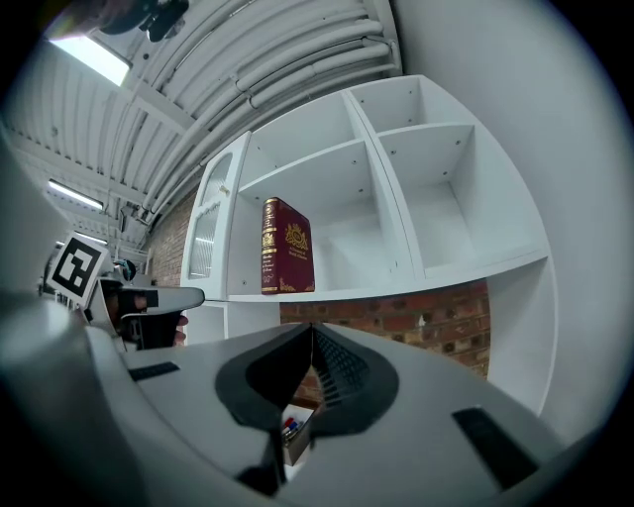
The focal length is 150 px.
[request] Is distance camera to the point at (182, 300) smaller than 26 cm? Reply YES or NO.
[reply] YES.
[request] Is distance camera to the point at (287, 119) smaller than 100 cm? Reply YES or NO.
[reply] YES.
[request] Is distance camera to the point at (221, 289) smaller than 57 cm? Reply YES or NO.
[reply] YES.
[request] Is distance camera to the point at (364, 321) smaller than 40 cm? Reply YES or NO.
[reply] NO.
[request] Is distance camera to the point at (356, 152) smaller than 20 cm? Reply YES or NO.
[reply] NO.
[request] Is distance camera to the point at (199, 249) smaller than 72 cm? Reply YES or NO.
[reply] YES.
